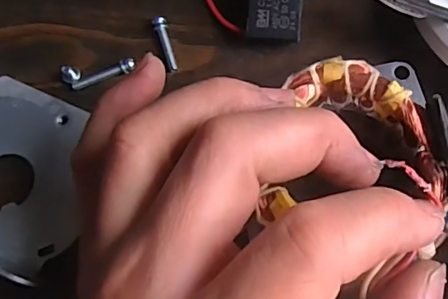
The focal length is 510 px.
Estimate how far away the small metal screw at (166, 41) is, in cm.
22.4
